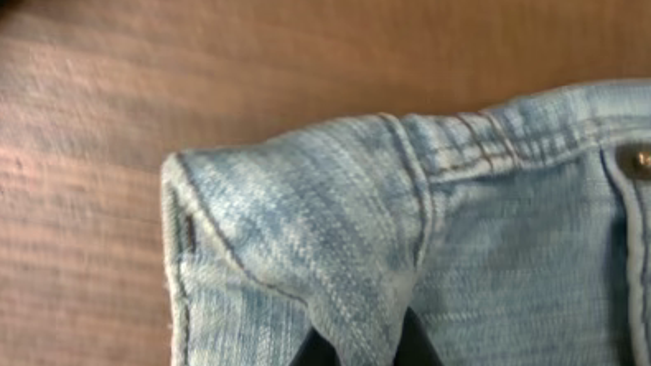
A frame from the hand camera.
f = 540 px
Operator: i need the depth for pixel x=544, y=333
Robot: 11.2cm
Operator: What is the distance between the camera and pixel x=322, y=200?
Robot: 10.0cm
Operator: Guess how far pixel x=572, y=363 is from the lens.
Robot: 11.2cm
